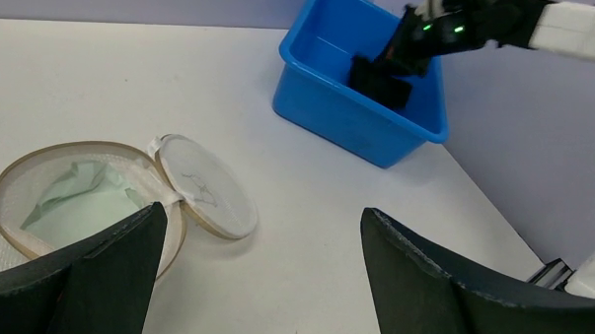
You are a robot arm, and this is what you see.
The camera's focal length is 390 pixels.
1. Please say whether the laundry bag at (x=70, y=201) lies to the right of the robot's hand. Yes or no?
no
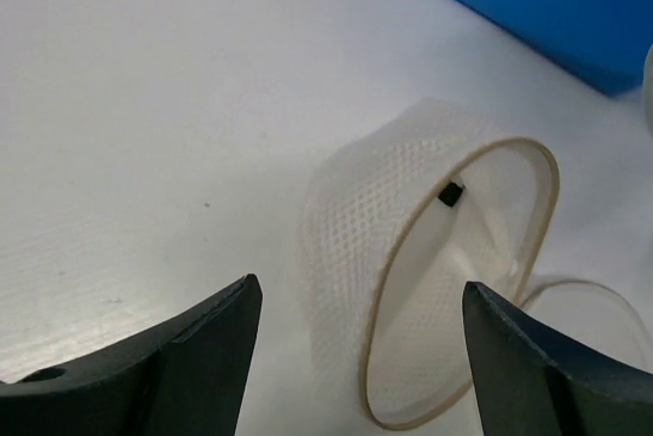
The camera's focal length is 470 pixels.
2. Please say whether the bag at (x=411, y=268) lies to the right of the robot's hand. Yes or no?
yes
